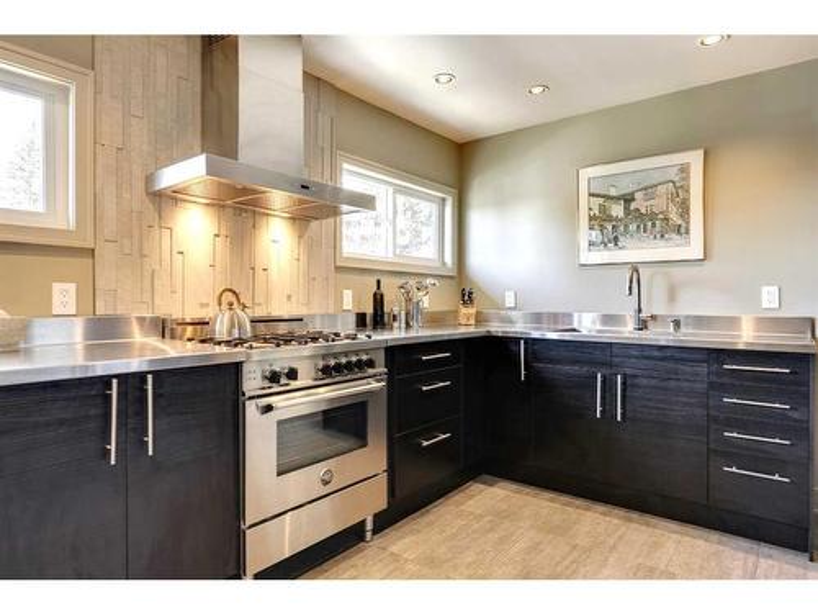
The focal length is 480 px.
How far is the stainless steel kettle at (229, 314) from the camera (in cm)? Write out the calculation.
Edge pixels: (231, 288), (231, 340)
Actual size ≈ 21.8 cm
Apparent size = 340 − 288 = 52 px
Distance from the camera = focal length × actual size / apparent size = 480 × 21.8 / 52 = 201.2 cm
